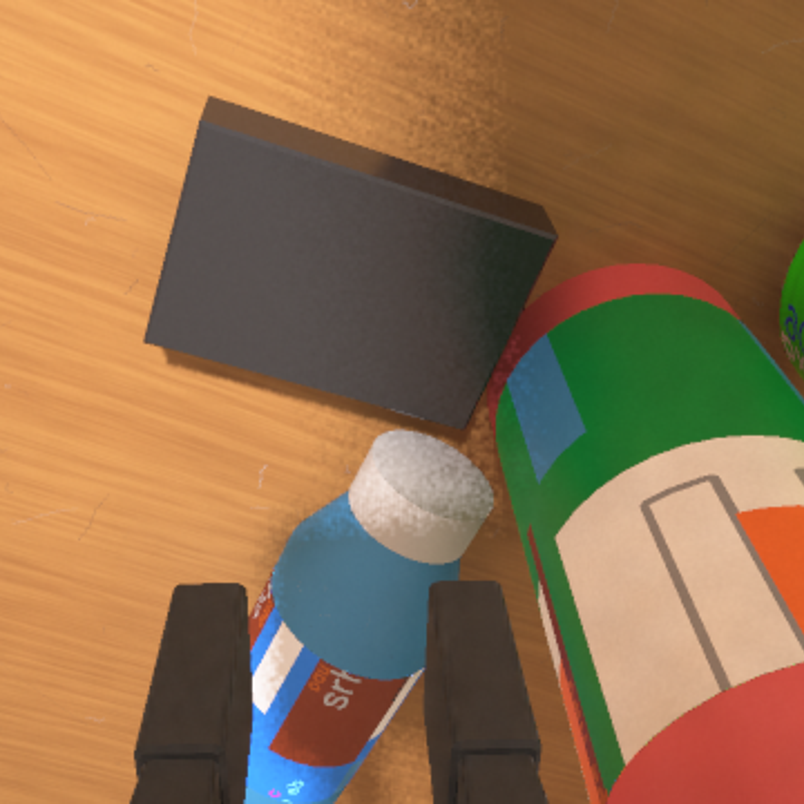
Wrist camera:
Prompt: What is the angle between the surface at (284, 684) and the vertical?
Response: Approximately 54 degrees

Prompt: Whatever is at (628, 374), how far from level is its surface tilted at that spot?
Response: Approximately 90 degrees

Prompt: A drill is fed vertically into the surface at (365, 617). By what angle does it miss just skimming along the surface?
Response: Approximately 63 degrees

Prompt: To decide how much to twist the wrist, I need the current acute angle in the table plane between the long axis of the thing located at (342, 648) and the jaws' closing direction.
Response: Approximately 67 degrees

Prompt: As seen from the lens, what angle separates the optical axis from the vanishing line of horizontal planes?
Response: Approximately 57 degrees

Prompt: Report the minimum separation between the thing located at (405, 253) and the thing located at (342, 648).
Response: Approximately 0.9 cm

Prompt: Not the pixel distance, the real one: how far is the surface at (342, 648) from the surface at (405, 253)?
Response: Approximately 8.8 cm

